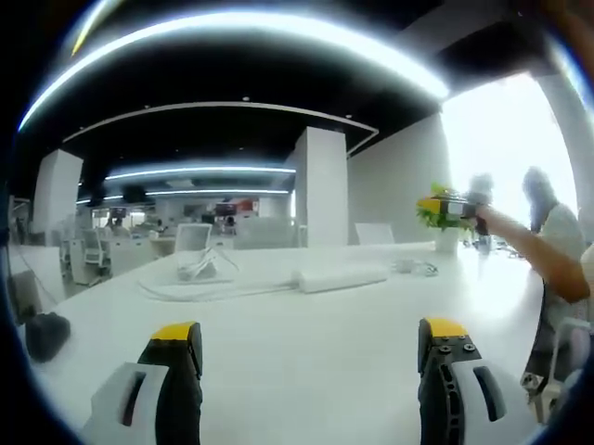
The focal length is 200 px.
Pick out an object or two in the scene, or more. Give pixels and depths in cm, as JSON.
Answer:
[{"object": "white desk", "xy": [306, 352], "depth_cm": 17.2}, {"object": "power strip", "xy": [342, 275], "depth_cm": 36.4}]

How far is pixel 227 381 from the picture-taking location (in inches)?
4.65

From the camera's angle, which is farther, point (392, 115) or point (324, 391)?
point (392, 115)

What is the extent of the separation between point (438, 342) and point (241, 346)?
0.181m

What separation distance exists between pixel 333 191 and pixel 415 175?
1423mm

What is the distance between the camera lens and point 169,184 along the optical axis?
413.2 centimetres

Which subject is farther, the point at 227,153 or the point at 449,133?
the point at 227,153

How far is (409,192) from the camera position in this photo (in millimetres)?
2579

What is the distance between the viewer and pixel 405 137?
2.549m

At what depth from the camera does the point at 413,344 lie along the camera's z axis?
0.165 m

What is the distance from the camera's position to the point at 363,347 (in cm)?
17.6

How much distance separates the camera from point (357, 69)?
1.771 meters

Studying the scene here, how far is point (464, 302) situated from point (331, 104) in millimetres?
3152

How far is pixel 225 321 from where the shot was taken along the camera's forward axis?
223 millimetres

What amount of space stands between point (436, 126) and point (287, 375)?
9.735 feet

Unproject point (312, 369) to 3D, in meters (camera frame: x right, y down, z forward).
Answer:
(0.007, 0.123, 0.145)

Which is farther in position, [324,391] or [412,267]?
[412,267]

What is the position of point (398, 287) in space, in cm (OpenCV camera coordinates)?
(19.1, 11.3, 35.7)
